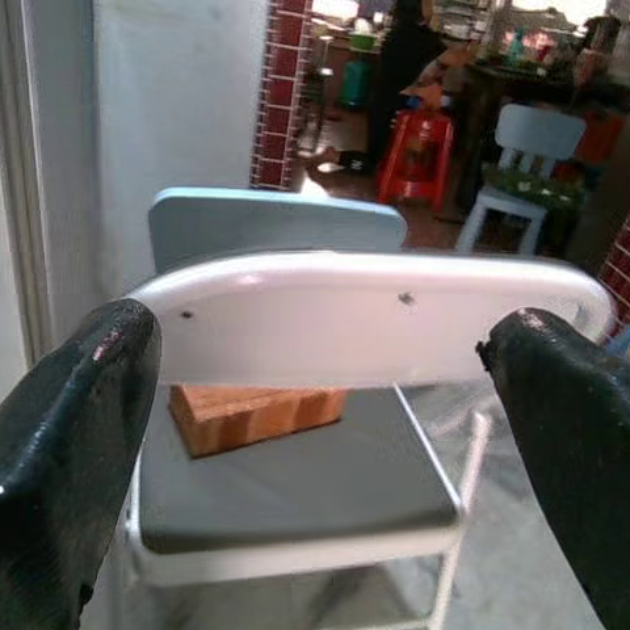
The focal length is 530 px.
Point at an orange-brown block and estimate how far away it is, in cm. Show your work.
Location: (251, 411)
Endpoints: (174, 420), (328, 424)
Size in pixels = √((328 − 174)² + (424 − 420)²) = 154 px
Physical size ≈ 19.8 cm
Distance = focal length × physical size / size in pixels = 530 × 19.8 / 154 = 68.1 cm
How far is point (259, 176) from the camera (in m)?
1.045
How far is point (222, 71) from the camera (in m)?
0.956
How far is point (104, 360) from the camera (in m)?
0.076
